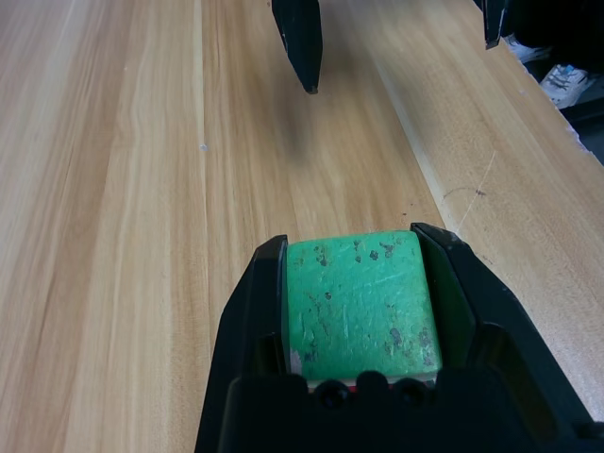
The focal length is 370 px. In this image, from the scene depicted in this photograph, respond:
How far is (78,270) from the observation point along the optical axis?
0.24 metres

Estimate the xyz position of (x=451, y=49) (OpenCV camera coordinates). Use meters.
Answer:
(0.108, -0.129, 0.268)

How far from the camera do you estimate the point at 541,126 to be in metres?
0.22

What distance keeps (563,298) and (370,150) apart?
132mm

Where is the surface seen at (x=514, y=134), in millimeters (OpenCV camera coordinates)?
(127, -56, 222)

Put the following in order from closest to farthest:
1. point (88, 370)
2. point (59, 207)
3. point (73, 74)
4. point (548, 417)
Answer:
1. point (548, 417)
2. point (88, 370)
3. point (59, 207)
4. point (73, 74)

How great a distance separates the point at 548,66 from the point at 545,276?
1.28 m

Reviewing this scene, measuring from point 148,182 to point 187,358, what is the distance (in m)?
0.13

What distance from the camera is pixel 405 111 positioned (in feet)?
0.81

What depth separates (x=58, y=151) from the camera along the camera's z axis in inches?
11.71

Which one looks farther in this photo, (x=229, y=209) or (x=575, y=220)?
(x=229, y=209)

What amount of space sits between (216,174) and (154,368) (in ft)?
0.42

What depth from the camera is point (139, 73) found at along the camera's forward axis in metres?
0.33

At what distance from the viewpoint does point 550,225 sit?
191 mm

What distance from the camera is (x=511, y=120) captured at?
8.94 inches

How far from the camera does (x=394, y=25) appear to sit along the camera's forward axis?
294 millimetres

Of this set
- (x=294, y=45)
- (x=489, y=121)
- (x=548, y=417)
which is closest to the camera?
(x=548, y=417)

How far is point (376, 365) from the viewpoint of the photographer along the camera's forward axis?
9.5 centimetres

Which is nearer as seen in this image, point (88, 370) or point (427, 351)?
point (427, 351)

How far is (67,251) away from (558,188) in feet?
0.99

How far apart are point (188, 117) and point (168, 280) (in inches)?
5.36

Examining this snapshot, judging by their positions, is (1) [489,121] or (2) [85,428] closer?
(2) [85,428]

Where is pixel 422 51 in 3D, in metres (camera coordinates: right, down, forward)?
(0.088, -0.130, 0.273)
